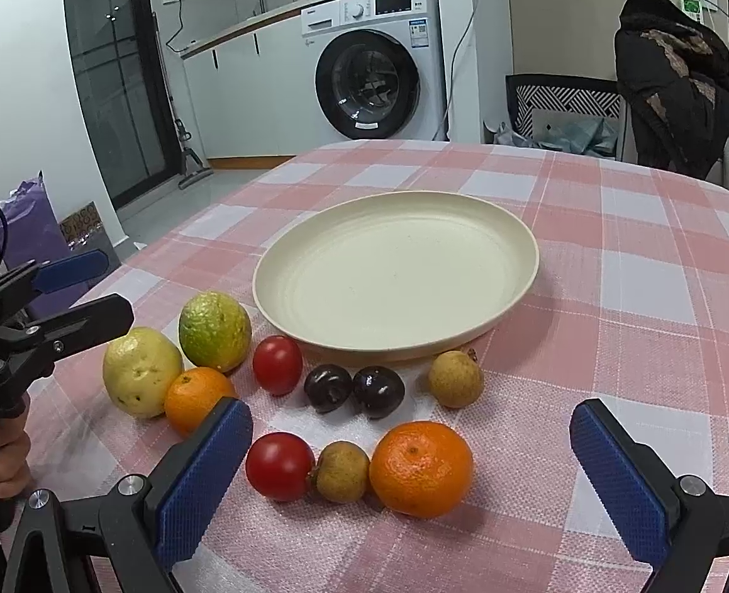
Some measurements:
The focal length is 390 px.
How far does the camera sit from point (616,510), in cm? Return JSON.
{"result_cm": 6.5}
Can you measure point (267,422) to point (616,510), in cm? Return JSON.
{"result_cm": 17.9}
Figure out whether point (553,51) or point (455,27) is nearer the camera. Return JSON.
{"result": "point (455,27)"}
